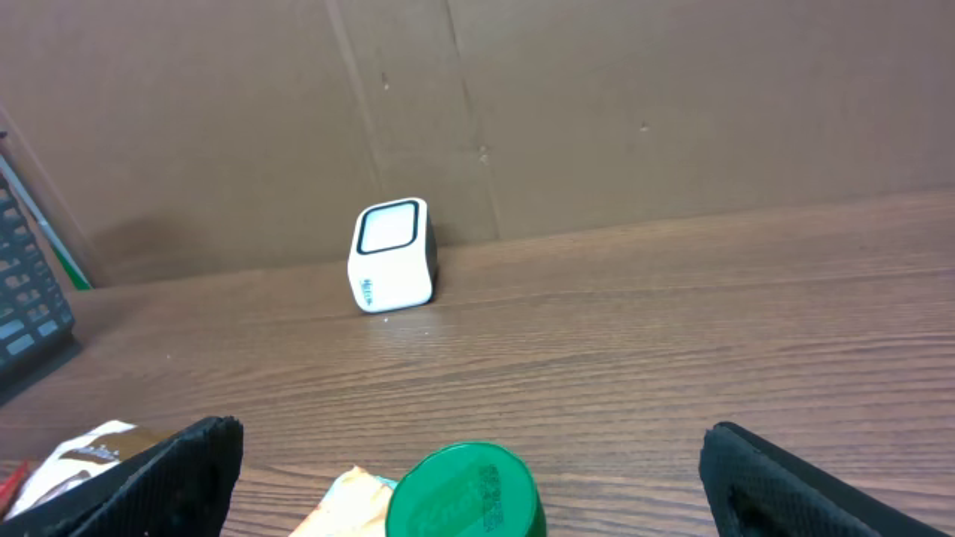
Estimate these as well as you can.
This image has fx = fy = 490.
Give the sideways, vertical and forward/back distances from the fingertips to the green jar lid at x=466, y=494. I need it in cm. 0 cm left, then 10 cm down, then 7 cm forward
